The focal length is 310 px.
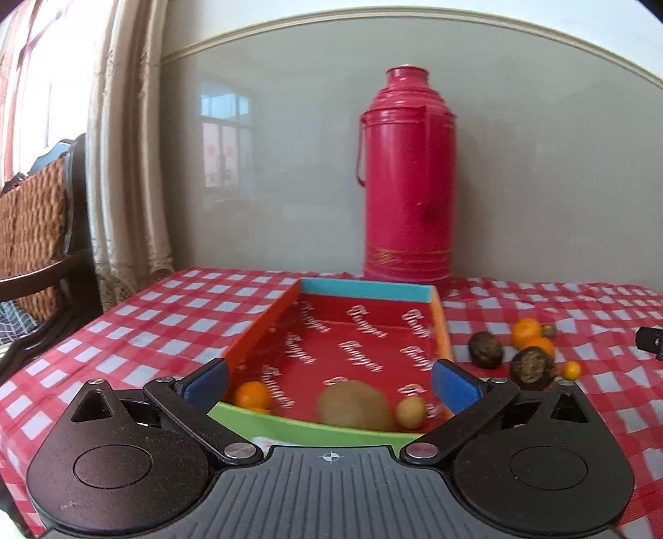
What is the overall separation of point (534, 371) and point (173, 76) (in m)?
0.870

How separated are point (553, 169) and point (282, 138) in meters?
0.536

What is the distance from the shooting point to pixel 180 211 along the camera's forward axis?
0.652 m

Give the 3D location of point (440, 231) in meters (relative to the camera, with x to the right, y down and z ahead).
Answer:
(0.154, -0.077, 0.415)

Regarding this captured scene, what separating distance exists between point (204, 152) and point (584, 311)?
0.794m

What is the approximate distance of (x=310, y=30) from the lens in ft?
1.527

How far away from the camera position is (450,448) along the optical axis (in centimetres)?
6.0

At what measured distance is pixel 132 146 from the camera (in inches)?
20.80

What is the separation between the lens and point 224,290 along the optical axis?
50.5 cm

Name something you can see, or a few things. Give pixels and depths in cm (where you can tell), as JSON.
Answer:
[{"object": "small yellow fruit", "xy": [410, 411], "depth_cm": 20.4}, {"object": "shallow red box", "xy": [352, 298], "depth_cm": 37.4}, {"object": "wicker chair", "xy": [37, 232]}, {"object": "brown kiwi", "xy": [354, 405], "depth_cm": 19.1}, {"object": "tall magenta thermos", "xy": [408, 178], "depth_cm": 38.5}, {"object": "tiny kumquat", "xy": [571, 370], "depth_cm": 23.3}]

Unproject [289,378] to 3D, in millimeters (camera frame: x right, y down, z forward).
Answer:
(-39, 86, 281)

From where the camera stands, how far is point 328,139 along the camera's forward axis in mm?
537

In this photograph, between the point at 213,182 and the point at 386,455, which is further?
the point at 213,182

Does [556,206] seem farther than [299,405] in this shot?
Yes

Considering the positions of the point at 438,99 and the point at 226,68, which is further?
the point at 226,68

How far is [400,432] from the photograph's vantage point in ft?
0.658

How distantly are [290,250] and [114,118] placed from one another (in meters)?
0.496

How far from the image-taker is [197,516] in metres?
0.039
